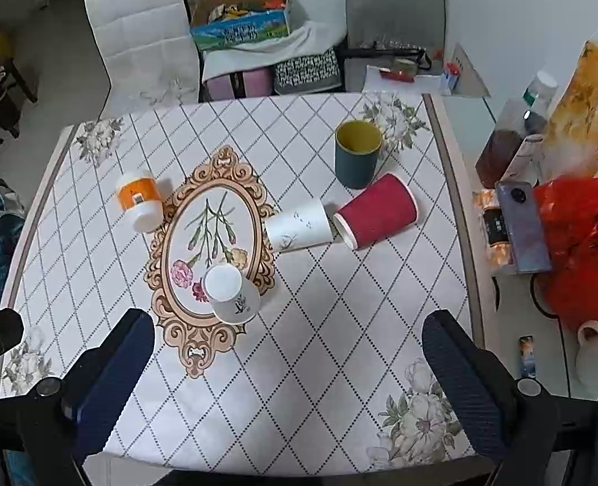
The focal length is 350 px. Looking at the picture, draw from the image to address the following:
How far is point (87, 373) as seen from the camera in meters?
0.079

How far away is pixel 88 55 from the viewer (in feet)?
6.856

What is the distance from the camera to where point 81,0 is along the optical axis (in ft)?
8.837

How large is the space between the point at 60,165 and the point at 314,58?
2.927 ft

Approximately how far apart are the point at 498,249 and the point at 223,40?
1082mm

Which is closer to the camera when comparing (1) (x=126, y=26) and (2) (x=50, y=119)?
(1) (x=126, y=26)

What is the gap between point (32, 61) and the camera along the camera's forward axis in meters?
2.189

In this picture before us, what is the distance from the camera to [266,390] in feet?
1.484

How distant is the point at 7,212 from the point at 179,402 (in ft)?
3.291

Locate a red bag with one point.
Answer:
(596, 233)

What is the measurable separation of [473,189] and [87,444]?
647 mm

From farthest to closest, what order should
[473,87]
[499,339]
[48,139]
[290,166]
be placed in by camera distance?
[48,139] > [473,87] > [290,166] > [499,339]

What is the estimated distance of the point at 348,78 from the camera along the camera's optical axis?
1.160m

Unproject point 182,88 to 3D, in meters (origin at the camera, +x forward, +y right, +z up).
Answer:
(1.149, -0.426, 0.560)

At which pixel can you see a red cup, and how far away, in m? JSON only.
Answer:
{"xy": [376, 211], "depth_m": 0.490}

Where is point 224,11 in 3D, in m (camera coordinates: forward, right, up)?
(1.102, -0.278, 0.873)

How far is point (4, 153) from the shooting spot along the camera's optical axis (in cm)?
170.4

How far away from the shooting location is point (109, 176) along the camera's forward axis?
623 millimetres

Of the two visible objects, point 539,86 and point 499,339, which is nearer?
point 539,86

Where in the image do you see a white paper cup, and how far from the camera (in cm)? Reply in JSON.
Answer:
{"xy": [231, 293], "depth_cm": 42.5}
